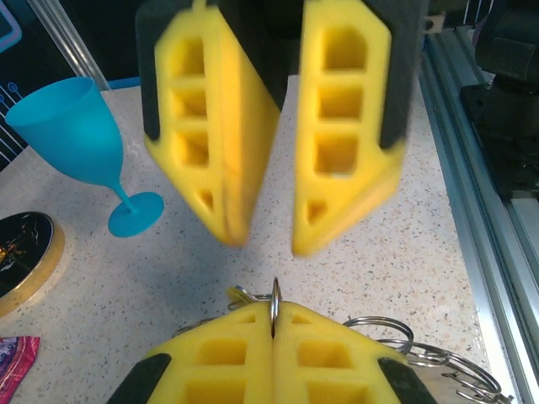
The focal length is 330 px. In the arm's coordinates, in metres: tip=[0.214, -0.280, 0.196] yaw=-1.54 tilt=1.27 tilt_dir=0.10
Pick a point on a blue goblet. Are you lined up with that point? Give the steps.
Blue goblet: at (72, 135)
Going straight down, the gripper lands: below the picture
Offset right in the picture ≈ -0.194 m
Offset up in the picture ≈ 0.205 m
Picture right, in the arm's axes = (cos(yaw), sin(yaw)) = (cos(-1.54), sin(-1.54)) = (0.031, -1.000)
Picture up, in the arm's axes = (-sin(yaw), cos(yaw)) = (1.000, 0.031)
Move = offset right × picture right + offset up × picture up = -0.194 × (0.031, -1.000) + 0.205 × (1.000, 0.031) = (0.199, 0.200) m
New position = tip + move = (0.214, -0.280) + (0.199, 0.200) = (0.413, -0.080) m
Distance to move = √(0.199² + 0.200²) = 0.282 m
Lined up (within 0.02 m)? 0.282 ≥ 0.02, so no
